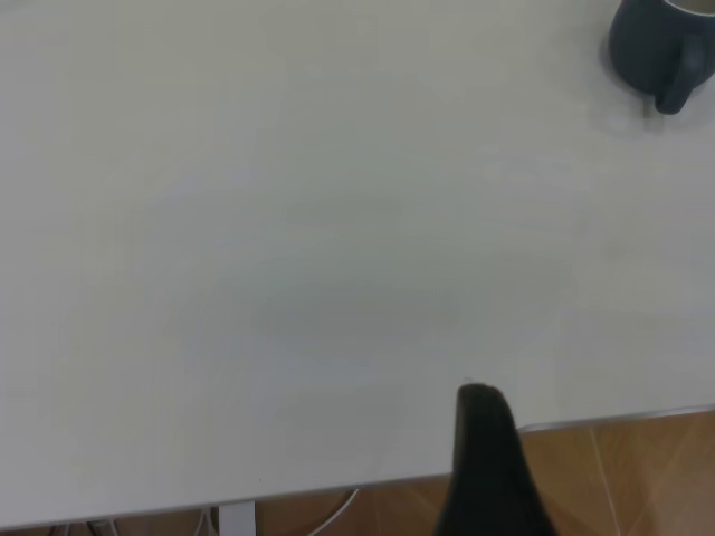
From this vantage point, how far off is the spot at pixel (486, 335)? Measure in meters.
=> 0.492 meters
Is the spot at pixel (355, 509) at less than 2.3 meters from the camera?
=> yes
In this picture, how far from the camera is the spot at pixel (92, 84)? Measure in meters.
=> 0.588 meters
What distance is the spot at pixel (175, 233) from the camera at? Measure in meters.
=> 0.528 meters
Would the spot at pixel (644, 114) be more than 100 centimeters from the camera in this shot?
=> no
